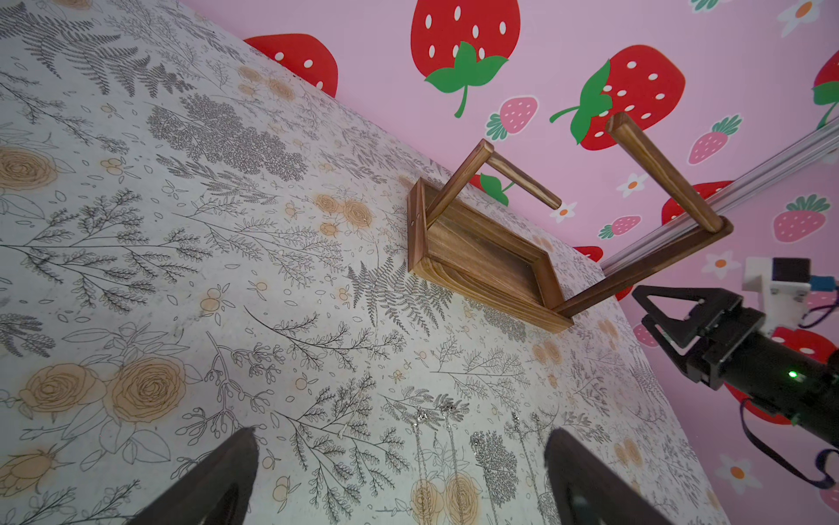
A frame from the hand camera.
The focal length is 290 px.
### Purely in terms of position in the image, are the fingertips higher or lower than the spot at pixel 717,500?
higher

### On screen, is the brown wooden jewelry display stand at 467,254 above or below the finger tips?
above

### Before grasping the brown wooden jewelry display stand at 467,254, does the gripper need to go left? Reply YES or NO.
NO

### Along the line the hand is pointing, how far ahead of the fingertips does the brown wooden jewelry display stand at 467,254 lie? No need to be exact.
0.35m

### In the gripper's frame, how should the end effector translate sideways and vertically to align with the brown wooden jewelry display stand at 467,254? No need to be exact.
right: 0.09m, then down: 0.09m

